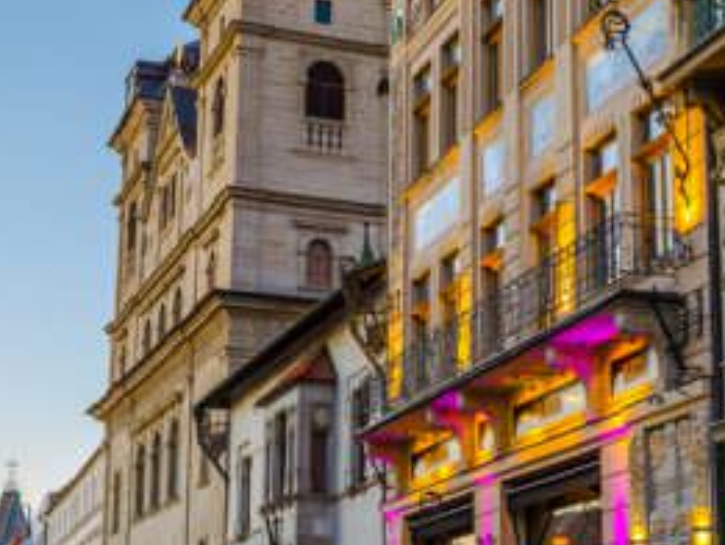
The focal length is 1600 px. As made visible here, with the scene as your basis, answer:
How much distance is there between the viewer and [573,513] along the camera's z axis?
2342 centimetres

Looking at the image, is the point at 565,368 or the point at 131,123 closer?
the point at 565,368

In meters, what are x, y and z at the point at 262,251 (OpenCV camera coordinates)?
(-2.94, -0.60, 48.99)

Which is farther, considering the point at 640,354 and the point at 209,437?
the point at 209,437

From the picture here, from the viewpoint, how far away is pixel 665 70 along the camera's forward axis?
18788 millimetres

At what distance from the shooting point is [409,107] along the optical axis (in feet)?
106

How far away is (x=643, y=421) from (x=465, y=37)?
10.8 meters

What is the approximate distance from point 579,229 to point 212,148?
30.3m

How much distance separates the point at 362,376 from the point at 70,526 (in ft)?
158

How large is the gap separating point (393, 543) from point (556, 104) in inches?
394

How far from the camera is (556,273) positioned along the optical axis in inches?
941

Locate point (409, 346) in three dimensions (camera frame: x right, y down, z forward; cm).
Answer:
(88, 137, 2994)

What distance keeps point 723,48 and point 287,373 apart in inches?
856

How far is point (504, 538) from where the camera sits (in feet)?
82.4

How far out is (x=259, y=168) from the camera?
49.3 meters

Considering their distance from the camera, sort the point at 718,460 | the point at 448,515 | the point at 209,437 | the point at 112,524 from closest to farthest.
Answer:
the point at 718,460, the point at 448,515, the point at 209,437, the point at 112,524

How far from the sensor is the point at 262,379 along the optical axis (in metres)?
42.2

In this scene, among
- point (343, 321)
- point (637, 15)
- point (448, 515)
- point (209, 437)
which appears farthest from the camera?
point (209, 437)

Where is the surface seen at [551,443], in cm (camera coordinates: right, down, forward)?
(279, 254, 2357)

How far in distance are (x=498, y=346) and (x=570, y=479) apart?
332 cm

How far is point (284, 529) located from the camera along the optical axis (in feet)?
118

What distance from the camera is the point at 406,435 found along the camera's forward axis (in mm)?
29532

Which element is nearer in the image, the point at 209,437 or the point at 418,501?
the point at 418,501
